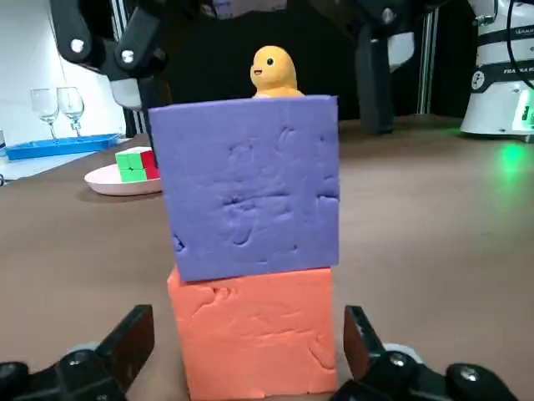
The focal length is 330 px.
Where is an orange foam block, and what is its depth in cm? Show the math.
Pixel: (256, 337)
Edges: (180, 335), (331, 326)
Span in pixels = √((331 − 180)² + (335 − 326)²) = 151 px
Physical span ≈ 5.9 cm
Distance = focal length × physical span / span in pixels = 330 × 5.9 / 151 = 12.9 cm
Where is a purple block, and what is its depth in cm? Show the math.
Pixel: (249, 166)
Edges: (242, 100), (257, 273)
Span in pixels = √((257 − 242)² + (273 − 100)²) = 174 px
Physical span ≈ 6.0 cm
Distance = focal length × physical span / span in pixels = 330 × 6.0 / 174 = 11.4 cm
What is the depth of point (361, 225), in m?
0.300
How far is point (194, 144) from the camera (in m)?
0.105
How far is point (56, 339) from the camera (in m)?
0.179
